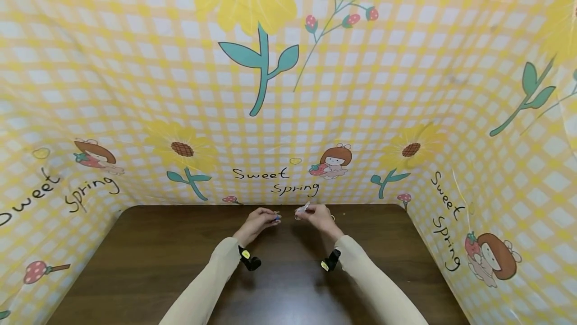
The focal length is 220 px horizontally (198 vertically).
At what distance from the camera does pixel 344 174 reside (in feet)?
2.242

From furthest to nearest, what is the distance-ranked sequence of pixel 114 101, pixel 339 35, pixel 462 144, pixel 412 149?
pixel 412 149 > pixel 462 144 > pixel 114 101 > pixel 339 35

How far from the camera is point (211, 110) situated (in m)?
0.456

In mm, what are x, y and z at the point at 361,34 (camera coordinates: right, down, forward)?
(113, -252, 389)

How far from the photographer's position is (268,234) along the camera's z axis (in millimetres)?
711

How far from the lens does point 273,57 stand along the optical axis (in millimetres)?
382

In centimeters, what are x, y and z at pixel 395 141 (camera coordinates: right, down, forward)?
(26.4, -6.3, 59.5)

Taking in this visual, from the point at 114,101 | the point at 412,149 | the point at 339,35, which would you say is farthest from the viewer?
the point at 412,149

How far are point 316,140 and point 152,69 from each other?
14.46 inches

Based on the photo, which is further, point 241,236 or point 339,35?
point 241,236

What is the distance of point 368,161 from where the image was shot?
2.131 feet

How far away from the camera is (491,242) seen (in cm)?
44.4

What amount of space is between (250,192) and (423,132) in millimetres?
549

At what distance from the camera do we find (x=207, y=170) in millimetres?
623

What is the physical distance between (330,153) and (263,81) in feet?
0.943

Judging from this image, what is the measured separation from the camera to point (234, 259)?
486mm

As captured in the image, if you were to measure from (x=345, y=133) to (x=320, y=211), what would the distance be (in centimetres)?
24.1

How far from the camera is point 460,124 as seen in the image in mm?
566

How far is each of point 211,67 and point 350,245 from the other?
48.6 cm

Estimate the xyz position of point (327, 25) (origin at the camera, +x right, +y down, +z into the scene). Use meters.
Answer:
(0.049, -0.251, 0.362)

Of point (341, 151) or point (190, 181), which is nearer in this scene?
point (341, 151)

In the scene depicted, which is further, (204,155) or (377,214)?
(377,214)

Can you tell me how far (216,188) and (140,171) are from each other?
0.208m
